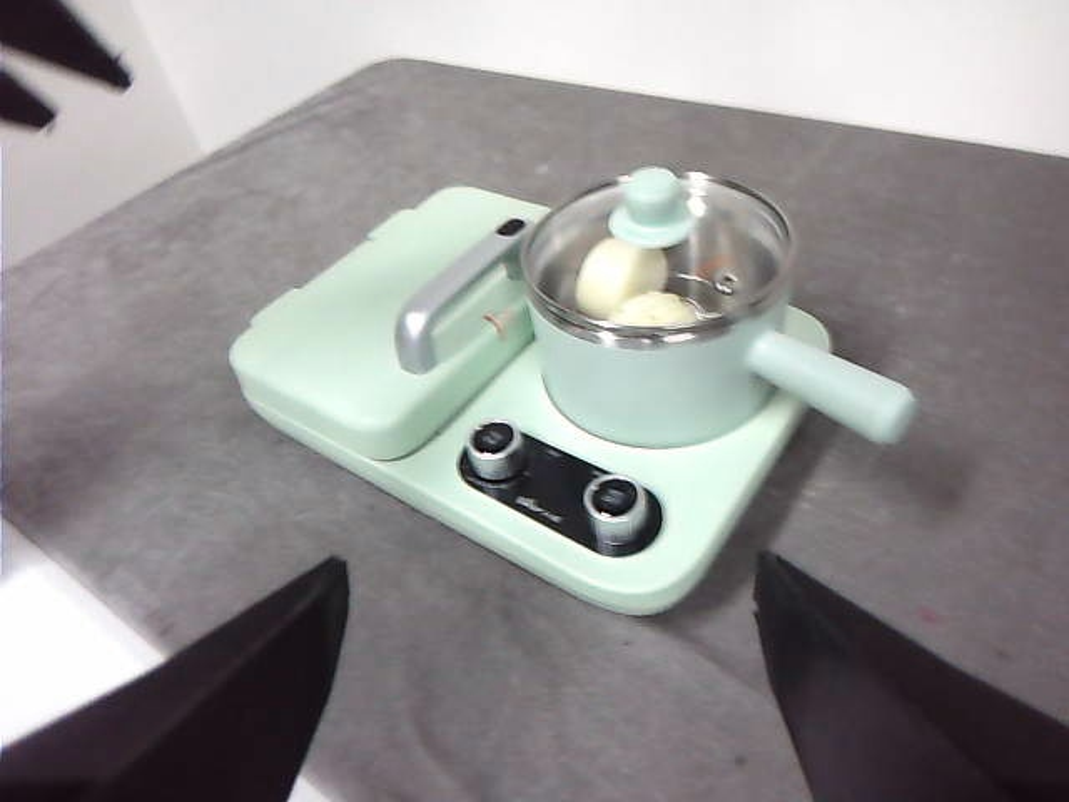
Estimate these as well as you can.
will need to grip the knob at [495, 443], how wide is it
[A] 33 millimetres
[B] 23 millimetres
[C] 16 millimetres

[A]

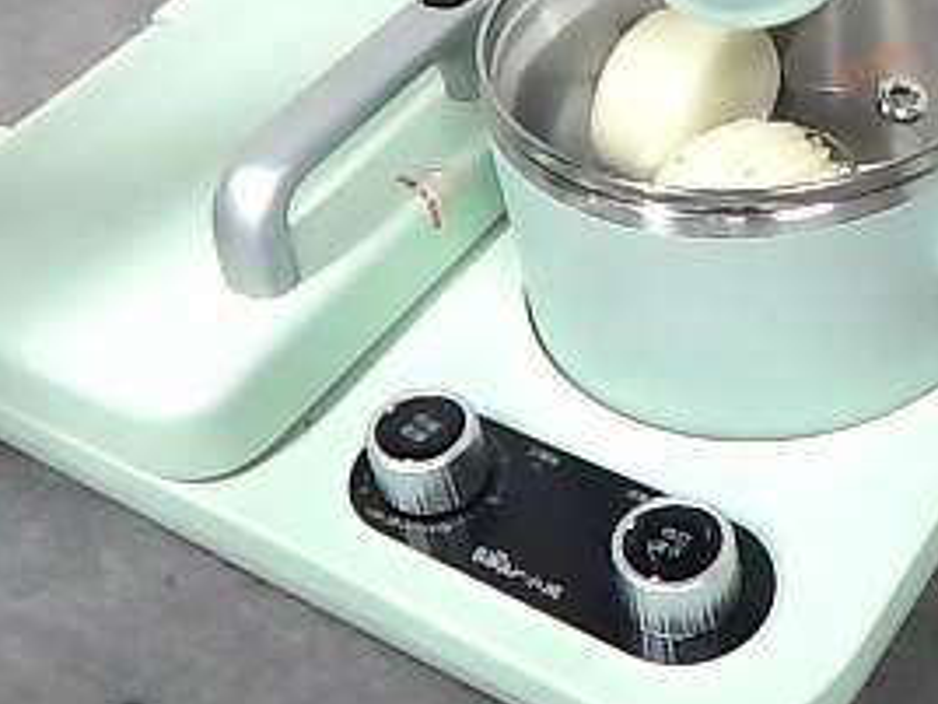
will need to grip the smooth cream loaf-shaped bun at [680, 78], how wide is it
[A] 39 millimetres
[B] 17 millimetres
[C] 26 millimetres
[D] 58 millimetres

[A]

